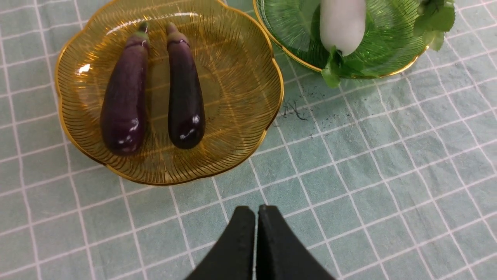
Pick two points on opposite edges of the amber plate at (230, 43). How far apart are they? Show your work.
Physical size ≈ 24.6 cm
Edge pixels: (58, 92), (283, 92)
Size in pixels = 283 - 58 = 225 px
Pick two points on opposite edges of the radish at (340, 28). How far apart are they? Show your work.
Physical size ≈ 5.7 cm
Edge pixels: (319, 28), (365, 28)
Size in pixels = 365 - 319 = 46 px
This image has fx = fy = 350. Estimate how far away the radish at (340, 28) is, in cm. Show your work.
Depth = focal length * physical size / size in pixels = 350 * 5.7 / 46 = 43.4 cm
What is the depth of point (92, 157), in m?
0.354
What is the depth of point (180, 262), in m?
0.363
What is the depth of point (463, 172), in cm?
43.2
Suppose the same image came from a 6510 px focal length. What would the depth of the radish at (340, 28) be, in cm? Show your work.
Depth = focal length * physical size / size in pixels = 6510 * 5.7 / 46 = 806.7 cm
